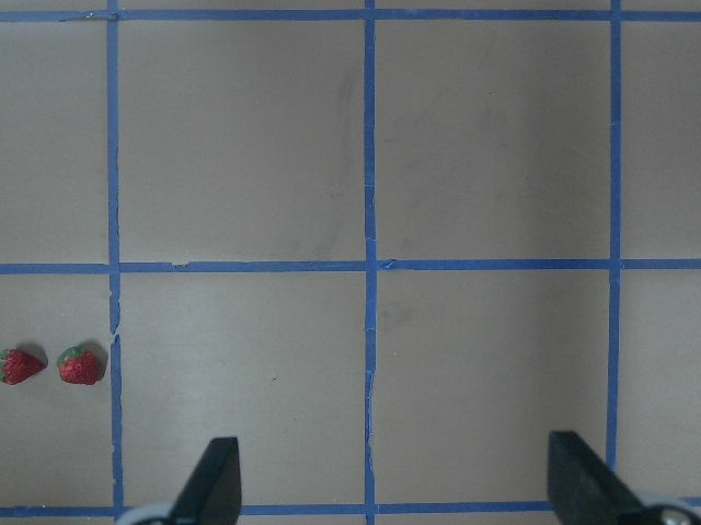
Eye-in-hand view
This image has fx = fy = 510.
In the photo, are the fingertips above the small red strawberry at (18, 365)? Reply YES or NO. NO
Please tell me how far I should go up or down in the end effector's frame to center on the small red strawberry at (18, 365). 0.066 m down
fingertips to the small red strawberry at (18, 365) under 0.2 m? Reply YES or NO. NO
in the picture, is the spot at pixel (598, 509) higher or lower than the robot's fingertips lower
